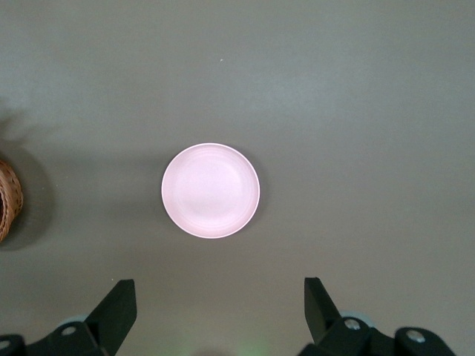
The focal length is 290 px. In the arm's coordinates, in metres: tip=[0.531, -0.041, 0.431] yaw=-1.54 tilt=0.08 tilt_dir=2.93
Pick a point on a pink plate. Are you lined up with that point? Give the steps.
Pink plate: pixel (210, 191)
Spot straight below the gripper: (235, 168)
Offset right in the image ≈ -0.054 m
Offset up in the image ≈ -0.049 m
Image right, in the arm's axes = (cos(yaw), sin(yaw)) = (cos(-1.54), sin(-1.54)) = (0.031, -1.000)
Image up, in the arm's axes = (-sin(yaw), cos(yaw)) = (1.000, 0.031)
Move = offset right * image right + offset up * image up = -0.054 * (0.031, -1.000) + (-0.049) * (1.000, 0.031) = (-0.051, 0.052) m
Goal = tip + move = (0.531, -0.041) + (-0.051, 0.052) = (0.480, 0.011) m
Length of the move = sqrt((-0.051)^2 + 0.052^2) = 0.073 m
Lined up (within 0.02 m)? 0.073 >= 0.02, so no
